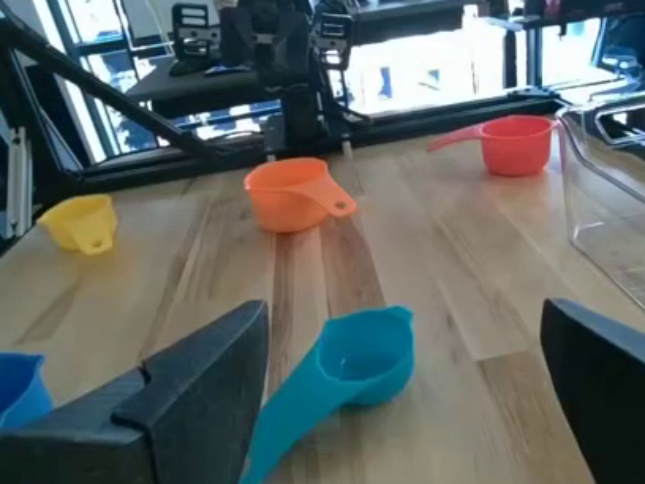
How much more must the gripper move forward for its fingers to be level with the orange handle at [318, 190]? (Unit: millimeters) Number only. 389
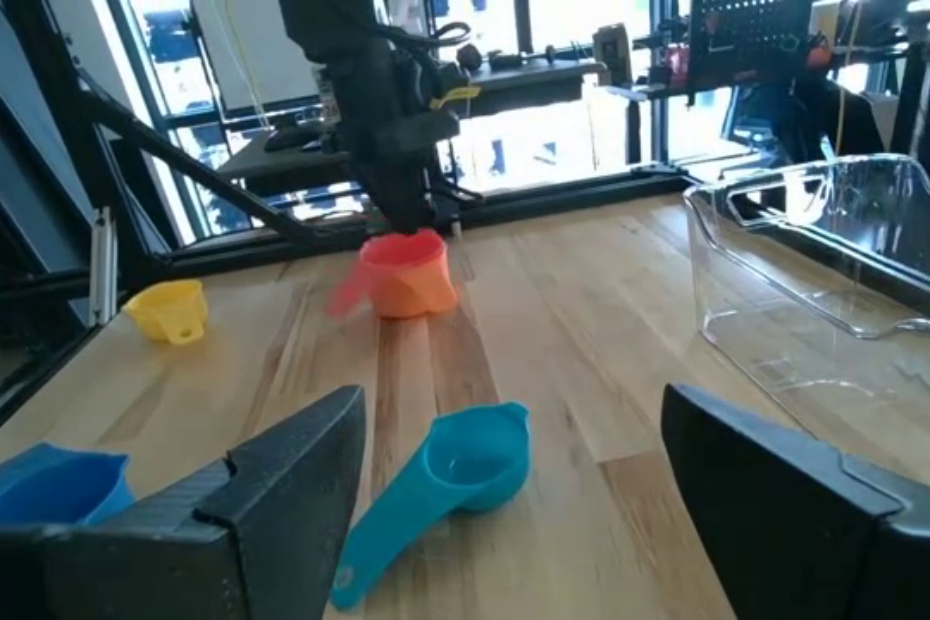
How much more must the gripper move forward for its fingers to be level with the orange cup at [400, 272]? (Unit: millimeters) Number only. 379
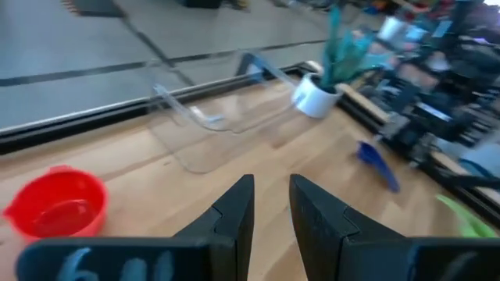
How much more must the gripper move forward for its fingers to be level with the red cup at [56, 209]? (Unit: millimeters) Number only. 141
